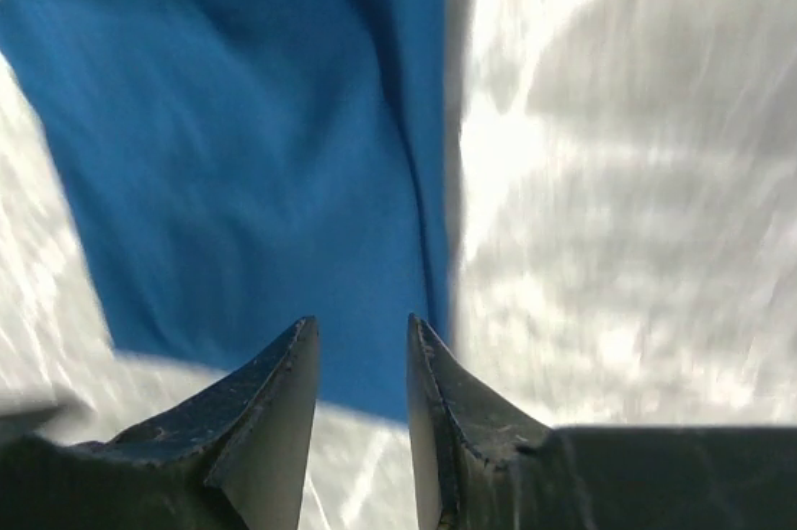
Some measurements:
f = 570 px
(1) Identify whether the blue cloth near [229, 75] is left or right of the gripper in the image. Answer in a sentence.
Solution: Pretty sure it's left.
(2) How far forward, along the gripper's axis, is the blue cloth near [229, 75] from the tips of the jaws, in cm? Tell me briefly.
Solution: Roughly 11.5 cm.
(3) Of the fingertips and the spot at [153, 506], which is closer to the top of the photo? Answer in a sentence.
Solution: The fingertips are nearer the top of the photo than the spot at [153, 506].
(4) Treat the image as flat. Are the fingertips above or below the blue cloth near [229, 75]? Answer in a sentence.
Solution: The fingertips appear below the blue cloth near [229, 75] in the image.
